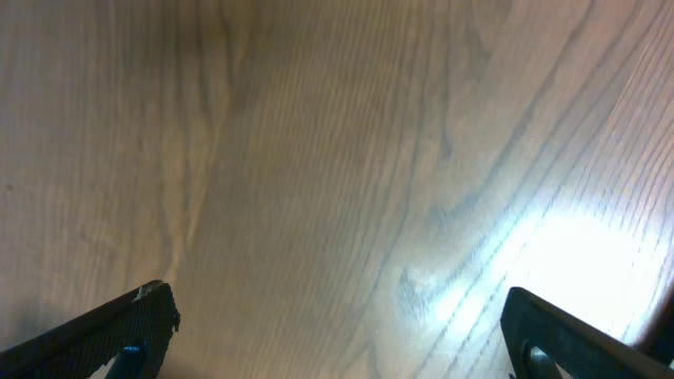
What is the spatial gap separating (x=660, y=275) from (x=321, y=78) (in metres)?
0.30

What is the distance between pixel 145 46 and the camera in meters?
0.27

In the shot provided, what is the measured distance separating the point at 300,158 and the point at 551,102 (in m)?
0.19

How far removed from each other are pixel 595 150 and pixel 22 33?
0.46 meters

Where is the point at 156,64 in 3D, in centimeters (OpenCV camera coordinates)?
(-14.3, -10.0, 27.4)

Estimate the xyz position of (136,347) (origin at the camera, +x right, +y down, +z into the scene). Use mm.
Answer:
(-48, 39, 83)

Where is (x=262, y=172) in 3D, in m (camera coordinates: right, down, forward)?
(-0.058, -0.013, 0.281)

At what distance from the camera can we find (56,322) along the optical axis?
0.33 metres

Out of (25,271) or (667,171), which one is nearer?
(667,171)

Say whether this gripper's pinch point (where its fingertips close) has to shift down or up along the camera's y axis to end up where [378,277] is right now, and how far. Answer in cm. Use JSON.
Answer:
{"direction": "down", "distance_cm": 4.0}

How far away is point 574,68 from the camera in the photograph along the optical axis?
24.3cm

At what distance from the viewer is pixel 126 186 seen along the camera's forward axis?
296 millimetres

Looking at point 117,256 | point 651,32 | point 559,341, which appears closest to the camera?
point 559,341

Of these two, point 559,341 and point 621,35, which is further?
point 621,35

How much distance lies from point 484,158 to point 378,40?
4.73 inches

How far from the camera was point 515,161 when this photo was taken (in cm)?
25.9

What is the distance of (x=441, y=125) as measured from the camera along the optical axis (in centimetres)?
26.0

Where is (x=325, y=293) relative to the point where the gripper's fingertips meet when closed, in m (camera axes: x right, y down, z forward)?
(-0.007, 0.056, 0.200)

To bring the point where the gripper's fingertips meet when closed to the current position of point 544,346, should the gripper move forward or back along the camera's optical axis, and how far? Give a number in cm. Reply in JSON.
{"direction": "back", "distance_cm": 1.8}

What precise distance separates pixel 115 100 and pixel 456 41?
0.906ft

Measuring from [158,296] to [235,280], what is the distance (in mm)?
223

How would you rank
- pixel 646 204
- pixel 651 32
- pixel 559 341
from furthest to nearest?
pixel 646 204 > pixel 651 32 > pixel 559 341

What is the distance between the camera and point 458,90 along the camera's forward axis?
25.4cm

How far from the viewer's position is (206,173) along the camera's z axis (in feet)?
0.94

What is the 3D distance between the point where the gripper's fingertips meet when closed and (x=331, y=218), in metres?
0.19

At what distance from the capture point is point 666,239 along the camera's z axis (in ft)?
0.85
